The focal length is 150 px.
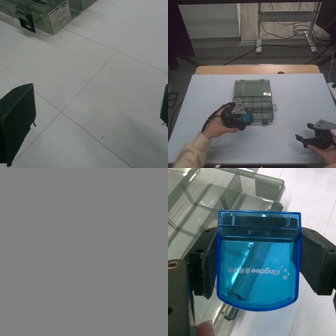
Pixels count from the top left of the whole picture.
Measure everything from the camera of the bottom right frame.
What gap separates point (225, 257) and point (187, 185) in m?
0.182

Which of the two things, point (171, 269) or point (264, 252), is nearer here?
point (171, 269)

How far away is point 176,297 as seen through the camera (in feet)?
0.166

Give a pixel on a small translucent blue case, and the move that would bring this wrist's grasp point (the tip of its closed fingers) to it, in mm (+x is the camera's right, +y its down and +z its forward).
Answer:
(258,260), offset (2, 9, -24)

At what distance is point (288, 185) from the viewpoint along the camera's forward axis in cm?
23.8

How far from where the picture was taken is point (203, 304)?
0.176 meters

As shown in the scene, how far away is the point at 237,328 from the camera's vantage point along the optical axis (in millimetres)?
164

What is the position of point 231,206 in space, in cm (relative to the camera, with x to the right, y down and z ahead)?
(-3.0, -6.6, 22.0)

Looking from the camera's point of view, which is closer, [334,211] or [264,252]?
[264,252]

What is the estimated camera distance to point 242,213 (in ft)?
0.280

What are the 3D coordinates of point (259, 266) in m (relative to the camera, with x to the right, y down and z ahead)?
(0.004, 0.008, 0.084)

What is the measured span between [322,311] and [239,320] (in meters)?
0.092

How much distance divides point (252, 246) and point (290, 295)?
3.4 centimetres

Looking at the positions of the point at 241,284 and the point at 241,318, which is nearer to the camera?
the point at 241,284

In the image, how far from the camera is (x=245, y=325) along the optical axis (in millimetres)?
165

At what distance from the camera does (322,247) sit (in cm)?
7.3

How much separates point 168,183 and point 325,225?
264 millimetres

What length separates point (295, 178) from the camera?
0.797 ft
